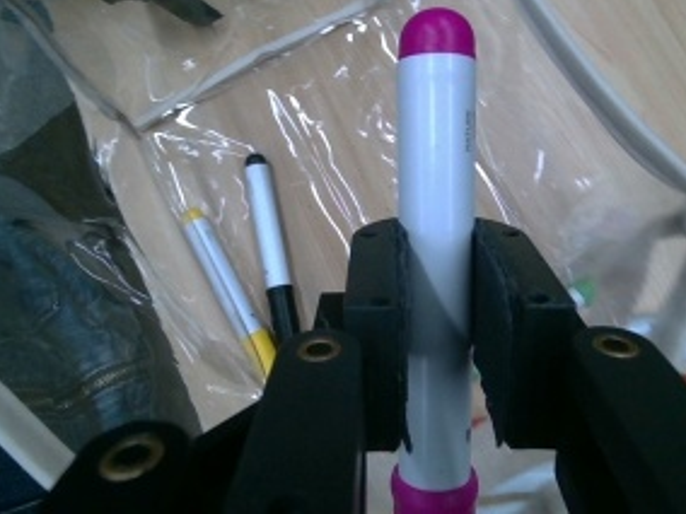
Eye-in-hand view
Checking: how far is the yellow marker at 216,264 from my camera right now? Round it. Answer: around 32 cm
How far does the magenta-capped marker at 435,32 lie from the point of view of this shot? Round it. Answer: around 10 cm
I'd like to know the distance between the magenta-capped marker at 435,32 and the yellow marker at 216,264. Round it. Answer: around 26 cm
